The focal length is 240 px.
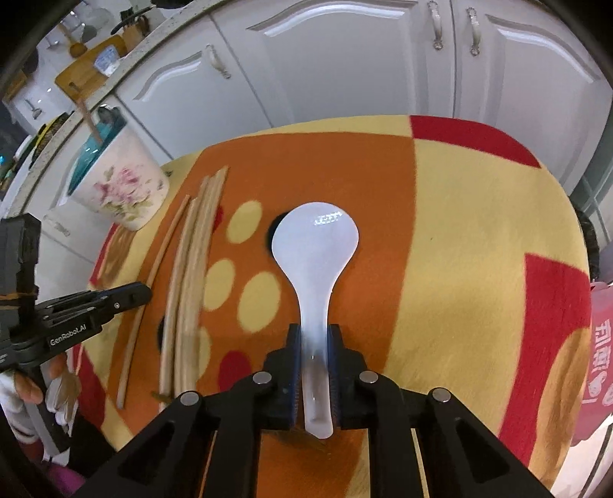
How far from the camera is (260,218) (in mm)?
183

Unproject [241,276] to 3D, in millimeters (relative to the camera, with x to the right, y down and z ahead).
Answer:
(-49, 3, 167)

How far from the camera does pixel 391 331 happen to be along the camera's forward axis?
0.400ft

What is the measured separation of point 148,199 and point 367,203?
0.252 metres

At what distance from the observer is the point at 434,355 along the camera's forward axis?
0.109m

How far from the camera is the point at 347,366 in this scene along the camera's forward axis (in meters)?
0.086

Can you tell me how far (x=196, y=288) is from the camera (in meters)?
0.172

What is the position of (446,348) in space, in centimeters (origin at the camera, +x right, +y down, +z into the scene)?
(7.5, 4.1, 10.8)

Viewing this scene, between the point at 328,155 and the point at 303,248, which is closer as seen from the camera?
the point at 303,248

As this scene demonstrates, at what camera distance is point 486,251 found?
0.118 metres

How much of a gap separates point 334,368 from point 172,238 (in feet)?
0.692

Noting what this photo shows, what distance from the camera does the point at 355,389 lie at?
0.075 meters

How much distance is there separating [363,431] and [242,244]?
153mm

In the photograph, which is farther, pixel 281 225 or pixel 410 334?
pixel 281 225

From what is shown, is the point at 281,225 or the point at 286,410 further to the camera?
the point at 281,225

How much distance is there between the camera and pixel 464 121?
164mm

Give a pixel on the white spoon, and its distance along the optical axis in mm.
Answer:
(315, 245), 145 mm

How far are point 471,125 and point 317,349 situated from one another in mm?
250
